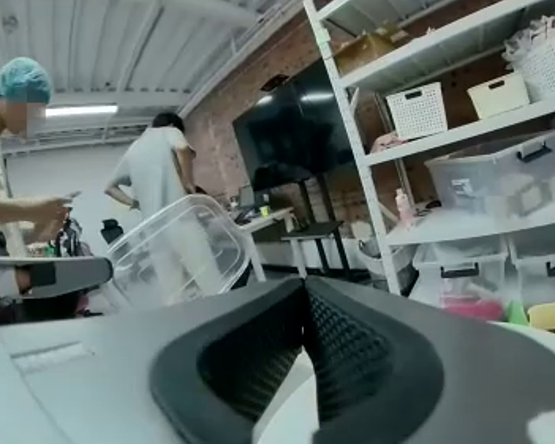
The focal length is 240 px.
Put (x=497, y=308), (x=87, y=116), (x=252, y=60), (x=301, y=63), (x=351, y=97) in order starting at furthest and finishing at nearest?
1. (x=87, y=116)
2. (x=252, y=60)
3. (x=301, y=63)
4. (x=351, y=97)
5. (x=497, y=308)

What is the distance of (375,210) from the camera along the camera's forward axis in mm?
1125

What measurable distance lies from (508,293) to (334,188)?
1.433 metres

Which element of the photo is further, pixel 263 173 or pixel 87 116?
pixel 87 116

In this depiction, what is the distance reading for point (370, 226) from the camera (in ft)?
6.034

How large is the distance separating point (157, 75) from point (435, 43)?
3.145 metres

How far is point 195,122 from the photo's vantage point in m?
3.195

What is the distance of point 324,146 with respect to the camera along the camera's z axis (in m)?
1.422

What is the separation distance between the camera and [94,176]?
3.869 meters

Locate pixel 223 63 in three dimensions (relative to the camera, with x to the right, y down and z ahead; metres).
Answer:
(-0.675, -1.792, 2.363)

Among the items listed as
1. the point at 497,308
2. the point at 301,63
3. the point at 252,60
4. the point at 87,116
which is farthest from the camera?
the point at 87,116

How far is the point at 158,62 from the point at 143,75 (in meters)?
0.333

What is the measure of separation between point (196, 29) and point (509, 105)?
2698 millimetres

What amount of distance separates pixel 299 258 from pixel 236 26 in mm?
2501

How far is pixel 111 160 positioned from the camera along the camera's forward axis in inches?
158.75

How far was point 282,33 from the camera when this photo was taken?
1.775 m

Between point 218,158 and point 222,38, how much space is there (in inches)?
57.99

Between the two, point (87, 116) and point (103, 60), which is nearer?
point (103, 60)

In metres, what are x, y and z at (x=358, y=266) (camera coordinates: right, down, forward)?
(0.691, 0.404, 2.047)

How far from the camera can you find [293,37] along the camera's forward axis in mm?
1710

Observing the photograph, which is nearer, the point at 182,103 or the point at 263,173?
the point at 263,173

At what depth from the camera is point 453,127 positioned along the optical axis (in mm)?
1169

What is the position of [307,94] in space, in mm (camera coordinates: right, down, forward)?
(179, -795, 1337)
